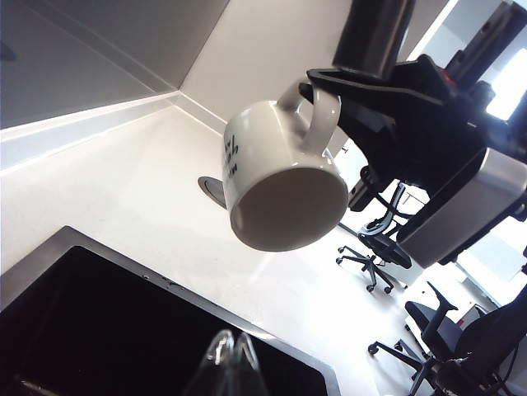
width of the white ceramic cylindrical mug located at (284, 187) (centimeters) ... 9
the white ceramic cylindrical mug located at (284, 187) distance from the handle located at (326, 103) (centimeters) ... 7
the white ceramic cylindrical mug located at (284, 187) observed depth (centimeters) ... 28
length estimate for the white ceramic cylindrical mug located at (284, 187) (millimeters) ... 123
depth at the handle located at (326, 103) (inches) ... 10
